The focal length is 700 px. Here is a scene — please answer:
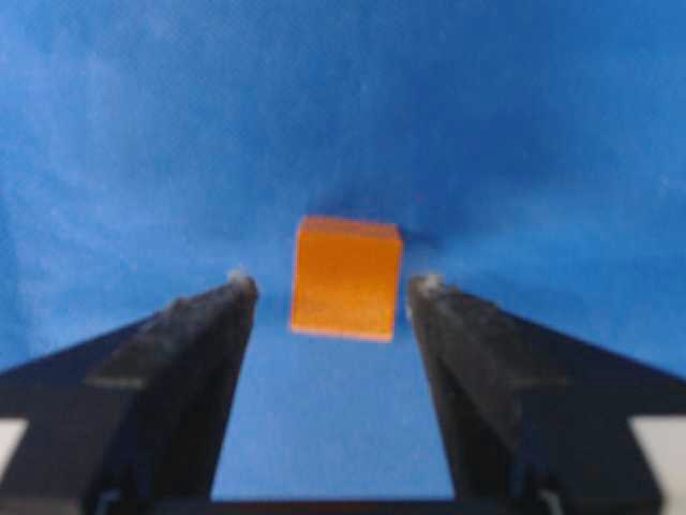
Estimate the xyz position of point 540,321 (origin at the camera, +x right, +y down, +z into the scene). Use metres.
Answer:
(0.057, 0.015, 0.197)

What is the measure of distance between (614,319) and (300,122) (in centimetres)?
10.4

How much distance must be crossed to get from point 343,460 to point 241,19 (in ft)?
0.418

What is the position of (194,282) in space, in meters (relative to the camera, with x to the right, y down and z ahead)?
(-0.040, 0.004, 0.194)

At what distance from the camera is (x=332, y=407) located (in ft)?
0.667

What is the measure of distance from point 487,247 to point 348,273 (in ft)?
0.150

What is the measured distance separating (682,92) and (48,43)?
0.543ft

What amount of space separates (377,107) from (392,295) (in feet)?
0.167

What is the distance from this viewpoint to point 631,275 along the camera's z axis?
0.637 feet

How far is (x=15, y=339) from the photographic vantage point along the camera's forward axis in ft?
0.650

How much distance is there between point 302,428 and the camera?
205mm

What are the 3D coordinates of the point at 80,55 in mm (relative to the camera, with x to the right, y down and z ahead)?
(-67, -55, 181)

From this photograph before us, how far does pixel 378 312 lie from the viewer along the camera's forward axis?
17.0cm

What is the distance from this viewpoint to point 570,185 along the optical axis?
188mm

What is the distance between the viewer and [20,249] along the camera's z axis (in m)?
0.192

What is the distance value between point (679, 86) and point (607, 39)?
0.023 m

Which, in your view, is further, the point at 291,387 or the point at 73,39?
the point at 291,387

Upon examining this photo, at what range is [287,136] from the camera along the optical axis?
185 millimetres

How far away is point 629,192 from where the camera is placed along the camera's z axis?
0.619ft

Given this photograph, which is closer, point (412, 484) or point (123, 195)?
point (123, 195)

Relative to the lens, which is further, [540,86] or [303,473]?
[303,473]
